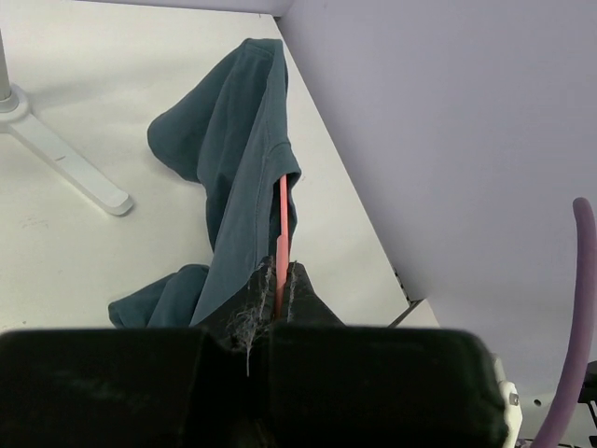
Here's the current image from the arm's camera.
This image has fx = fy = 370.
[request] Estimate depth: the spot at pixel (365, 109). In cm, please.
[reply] Roughly 74.6 cm
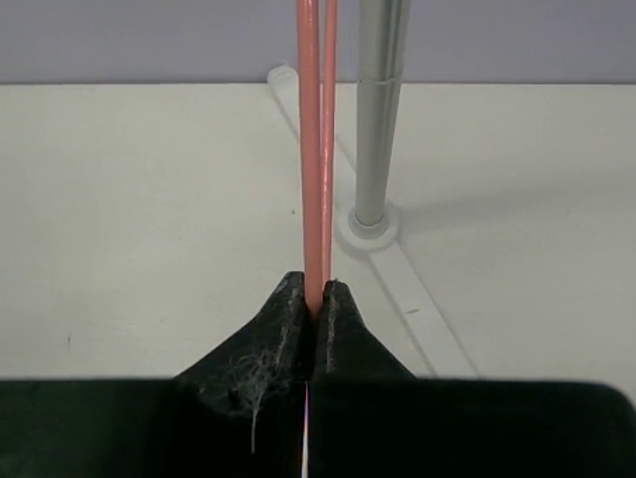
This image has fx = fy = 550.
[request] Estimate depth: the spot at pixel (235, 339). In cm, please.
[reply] Roughly 9.9 cm
